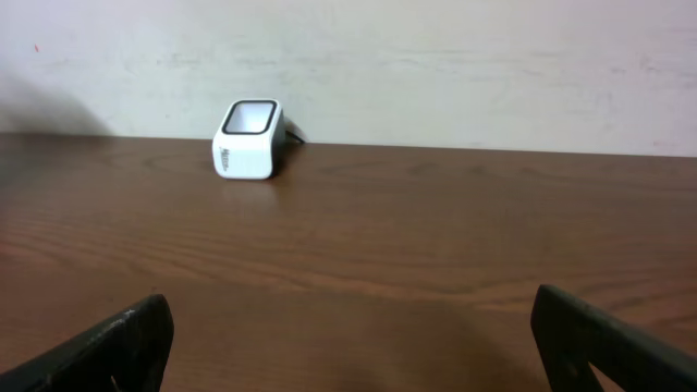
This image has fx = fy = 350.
Prompt: Measure the width of the scanner from the image.
[a] 0.104 m [b] 0.054 m
Response: a

Prompt: What's the distance from my viewpoint to the scanner?
[a] 0.491 m [b] 0.265 m
Response: a

